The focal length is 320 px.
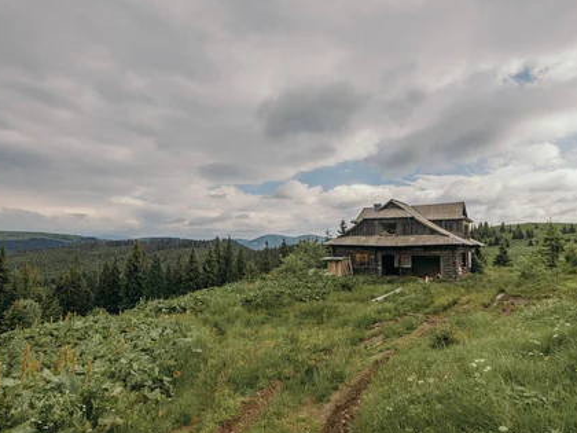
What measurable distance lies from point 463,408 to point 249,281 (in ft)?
85.7

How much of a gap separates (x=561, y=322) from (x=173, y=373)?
1083 centimetres

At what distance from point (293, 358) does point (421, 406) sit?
574cm

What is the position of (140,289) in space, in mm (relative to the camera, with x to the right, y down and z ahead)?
(-31088, 15832, 70829)

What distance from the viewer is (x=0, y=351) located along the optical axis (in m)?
10.3

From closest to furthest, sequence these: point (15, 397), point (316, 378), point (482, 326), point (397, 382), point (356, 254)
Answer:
1. point (15, 397)
2. point (397, 382)
3. point (316, 378)
4. point (482, 326)
5. point (356, 254)

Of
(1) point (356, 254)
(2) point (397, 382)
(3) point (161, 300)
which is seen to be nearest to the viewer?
(2) point (397, 382)

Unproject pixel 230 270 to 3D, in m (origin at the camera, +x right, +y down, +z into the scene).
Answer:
(-13.87, 13.46, 80.02)

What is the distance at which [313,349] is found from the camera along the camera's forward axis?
11207 mm

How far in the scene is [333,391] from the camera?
8.59 m

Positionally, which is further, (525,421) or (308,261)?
(308,261)

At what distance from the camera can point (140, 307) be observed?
1768cm

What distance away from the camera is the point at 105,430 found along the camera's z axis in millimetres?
5551

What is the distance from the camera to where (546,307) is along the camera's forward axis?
1162 centimetres

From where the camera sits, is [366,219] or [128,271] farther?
[128,271]

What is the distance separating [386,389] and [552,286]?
1593 centimetres

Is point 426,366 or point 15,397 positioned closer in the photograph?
point 15,397

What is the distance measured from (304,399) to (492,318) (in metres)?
8.72

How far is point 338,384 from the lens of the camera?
29.1 feet

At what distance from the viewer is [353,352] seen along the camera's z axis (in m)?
10.9

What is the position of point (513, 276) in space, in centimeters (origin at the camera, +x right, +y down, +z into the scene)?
(1859, 509, 2552)

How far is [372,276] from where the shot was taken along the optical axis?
1065 inches

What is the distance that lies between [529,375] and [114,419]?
276 inches
